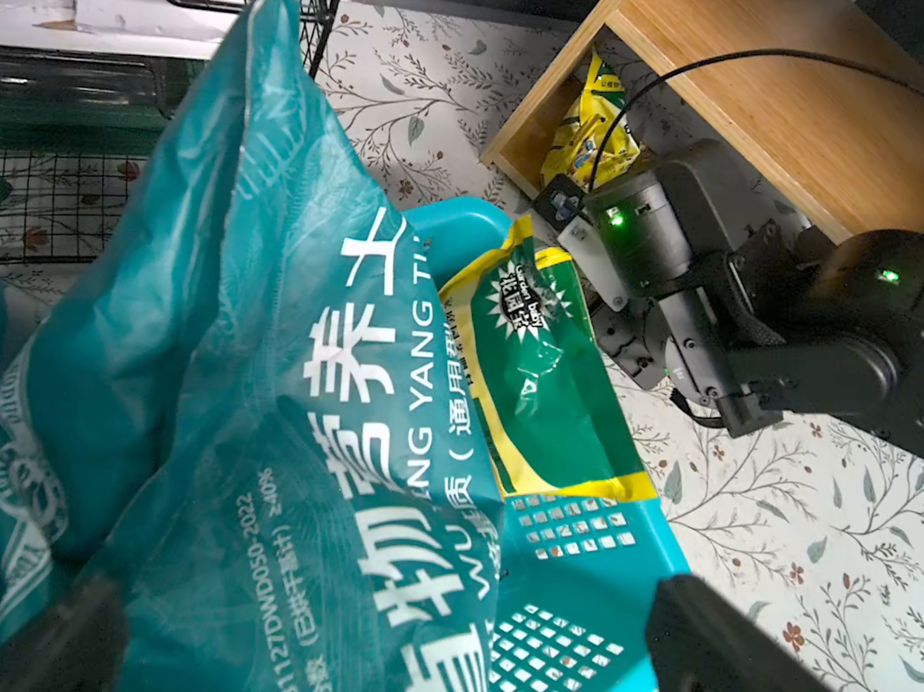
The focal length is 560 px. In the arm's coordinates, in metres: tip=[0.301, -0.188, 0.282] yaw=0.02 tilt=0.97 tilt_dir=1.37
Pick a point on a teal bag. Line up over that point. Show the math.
Teal bag: at (225, 438)
Spot straight below the gripper: (319, 600)
Error right in the image: about -0.025 m
Error up in the image: about 0.037 m
Image right, in the arm's axes = (cos(yaw), sin(yaw)) = (cos(0.02), sin(0.02)) = (1.000, 0.020)
Image up, in the arm's axes = (-sin(yaw), cos(yaw)) = (-0.020, 1.000)
Move = error right * image right + error up * image up = -0.025 * (1.000, 0.020) + 0.037 * (-0.020, 1.000) = (-0.026, 0.036) m
Goal = tip + move = (0.301, -0.188) + (-0.026, 0.036) = (0.275, -0.152) m
Distance to move = sqrt((-0.026)^2 + 0.036^2) = 0.044 m
Lined up already (within 0.02 m)? 0.044 >= 0.02, so no
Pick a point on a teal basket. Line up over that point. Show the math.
Teal basket: at (588, 553)
Spot straight below the gripper: (319, 600)
Error right in the image: about 0.203 m
Error up in the image: about 0.021 m
Image right, in the arm's axes = (cos(yaw), sin(yaw)) = (cos(0.02), sin(0.02)) = (1.000, 0.020)
Image up, in the arm's axes = (-sin(yaw), cos(yaw)) = (-0.020, 1.000)
Move = error right * image right + error up * image up = 0.203 * (1.000, 0.020) + 0.021 * (-0.020, 1.000) = (0.203, 0.025) m
Goal = tip + move = (0.301, -0.188) + (0.203, 0.025) = (0.504, -0.163) m
Distance to move = sqrt(0.203^2 + 0.025^2) = 0.205 m
Lined up already (within 0.02 m)? 0.205 >= 0.02, so no
